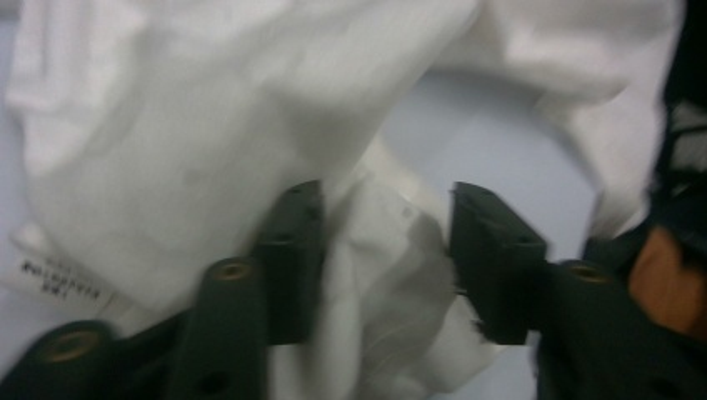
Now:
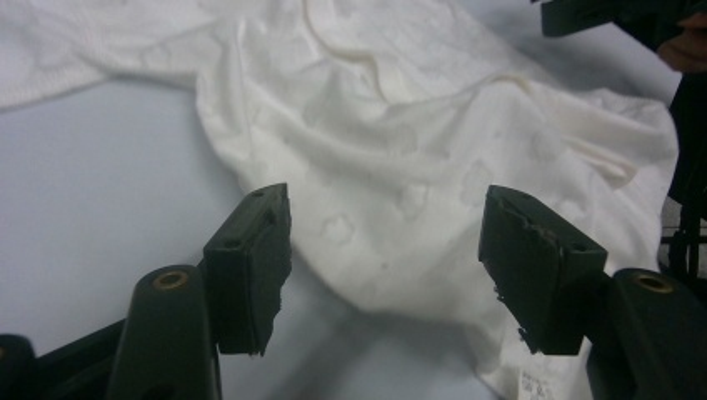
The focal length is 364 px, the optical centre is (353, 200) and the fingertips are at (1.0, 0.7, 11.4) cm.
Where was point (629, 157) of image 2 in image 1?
[619, 41]
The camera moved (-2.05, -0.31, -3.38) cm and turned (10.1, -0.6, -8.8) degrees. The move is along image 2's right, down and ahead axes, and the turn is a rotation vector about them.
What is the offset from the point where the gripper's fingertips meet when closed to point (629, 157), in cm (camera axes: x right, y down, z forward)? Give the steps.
Match in image 1: (619, 41)
Lens distortion: small
Corrected for the turn = (619, 41) rotated by (-10.1, 0.6, 8.8) degrees = (627, 152)
Shift in y = 152 − 157 = -5 px, too small to triangulate
Depth ≈ 21.3 cm
Right of the camera ≈ 16.4 cm
Down from the camera ≈ -2.6 cm
Offset = (right, down, depth) − fingertips = (16.4, -2.6, 21.3) − (1.0, 0.7, 11.4) = (15.4, -3.3, 9.9) cm
Would the fingertips close on that exact spot? no
